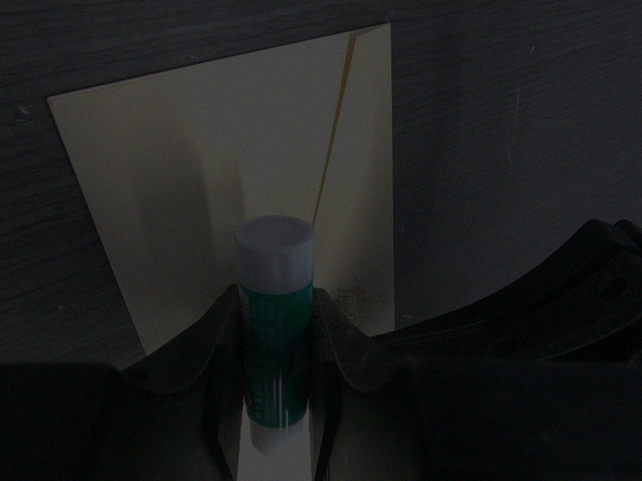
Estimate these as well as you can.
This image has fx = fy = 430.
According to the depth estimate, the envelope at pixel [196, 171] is 5 inches from the camera.
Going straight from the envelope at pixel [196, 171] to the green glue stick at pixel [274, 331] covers 2 inches.
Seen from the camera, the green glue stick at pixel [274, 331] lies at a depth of 4 inches.
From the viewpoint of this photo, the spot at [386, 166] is 7 inches away.
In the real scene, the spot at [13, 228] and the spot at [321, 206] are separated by 4 inches, point to point.
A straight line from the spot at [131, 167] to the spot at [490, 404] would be 4 inches long.
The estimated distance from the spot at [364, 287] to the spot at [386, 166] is 2 inches.
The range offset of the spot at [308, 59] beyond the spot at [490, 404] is 4 inches.
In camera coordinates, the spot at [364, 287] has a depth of 8 inches.
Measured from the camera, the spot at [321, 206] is 6 inches away.
